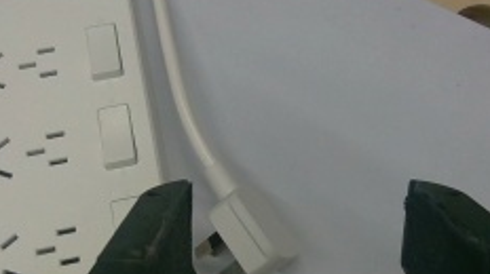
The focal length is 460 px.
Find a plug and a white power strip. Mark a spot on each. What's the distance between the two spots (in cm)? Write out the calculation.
Plug: at (252, 235), depth ≈ 17.9 cm
White power strip: at (58, 150), depth ≈ 19.9 cm
Gap across the image ≈ 9.1 cm
Depth gap = 19.9 - 17.9 = 2.0 cm
Total distance = √(gap across the image² + depth gap²) = √(9.1² + 2.0²) = 9.3 cm
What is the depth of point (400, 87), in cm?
23.7
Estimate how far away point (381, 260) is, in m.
0.21
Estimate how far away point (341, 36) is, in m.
0.25
